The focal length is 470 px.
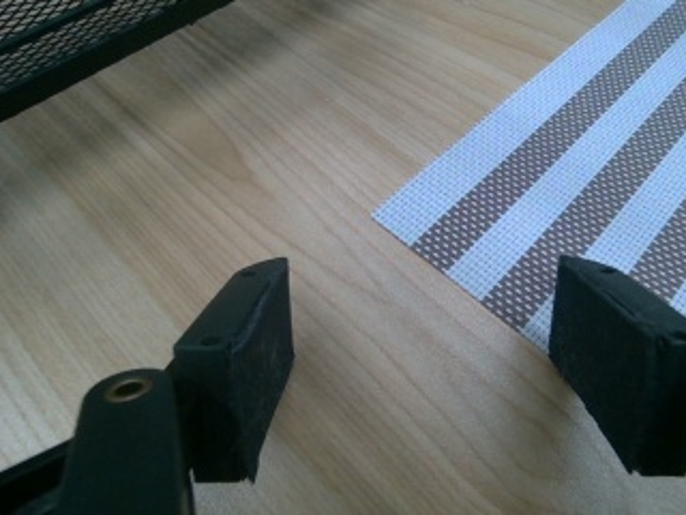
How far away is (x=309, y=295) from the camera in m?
0.113

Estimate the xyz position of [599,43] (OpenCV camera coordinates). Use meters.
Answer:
(0.091, -0.076, 0.157)

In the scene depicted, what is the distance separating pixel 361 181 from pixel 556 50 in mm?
90

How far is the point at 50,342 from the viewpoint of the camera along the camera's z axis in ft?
0.366

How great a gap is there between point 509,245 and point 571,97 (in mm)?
64

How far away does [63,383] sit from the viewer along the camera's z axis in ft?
0.349

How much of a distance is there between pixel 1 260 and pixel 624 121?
7.04 inches

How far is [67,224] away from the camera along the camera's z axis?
0.422 ft

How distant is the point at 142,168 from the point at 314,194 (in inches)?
1.97

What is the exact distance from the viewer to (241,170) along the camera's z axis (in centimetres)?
13.5

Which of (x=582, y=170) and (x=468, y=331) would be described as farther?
(x=582, y=170)

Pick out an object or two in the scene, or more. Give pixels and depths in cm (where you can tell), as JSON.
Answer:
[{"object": "brown-and-white striped woven placemat", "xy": [682, 138], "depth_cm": 13.3}, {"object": "pale wooden table", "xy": [198, 194], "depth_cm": 13.1}, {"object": "black wire-mesh basket", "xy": [28, 54]}]

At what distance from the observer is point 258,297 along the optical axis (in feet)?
0.254

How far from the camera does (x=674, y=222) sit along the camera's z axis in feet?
0.386

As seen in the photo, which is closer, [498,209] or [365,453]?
[365,453]

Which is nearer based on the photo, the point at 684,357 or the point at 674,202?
the point at 684,357

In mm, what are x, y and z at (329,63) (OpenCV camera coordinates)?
(-4, -66, 158)

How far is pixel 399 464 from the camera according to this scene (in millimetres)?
93
